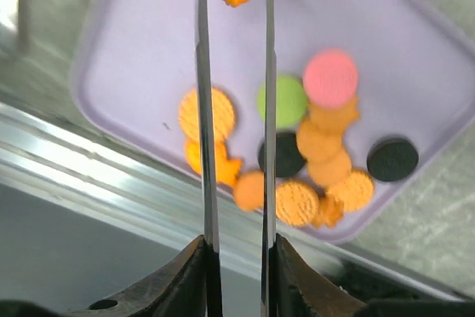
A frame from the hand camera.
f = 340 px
### How do I get the purple tray located at 427,81 to the location of the orange cookie located at 353,191? Answer in camera directions: left/right, up/down, forward/back.
left: 4.9 centimetres / down: 9.1 centimetres / forward: 4.8 centimetres

### Is the orange cookie under 6.5 centimetres wide?
yes

